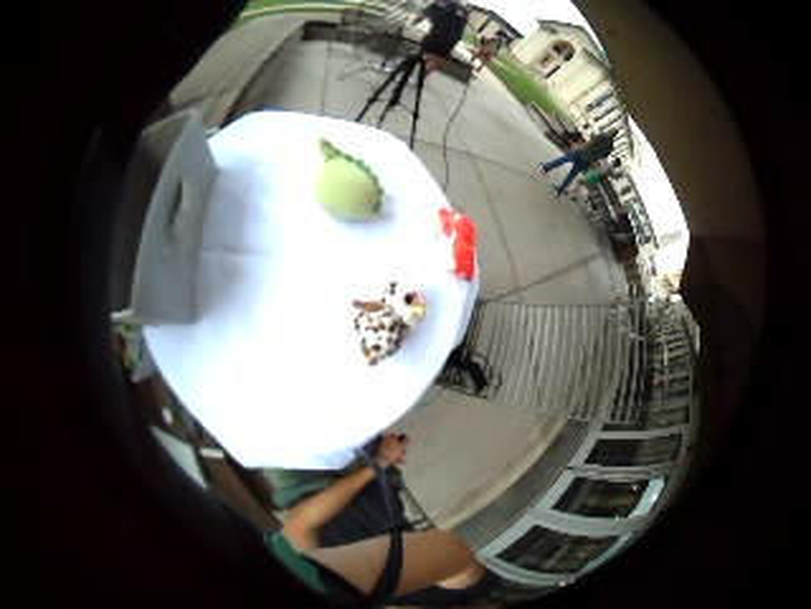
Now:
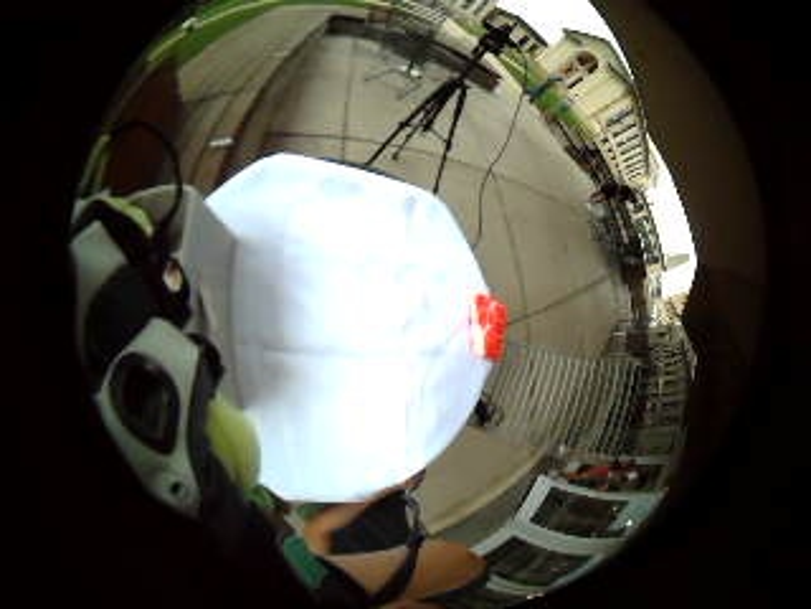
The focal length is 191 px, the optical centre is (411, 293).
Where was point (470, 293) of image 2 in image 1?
[432, 214]
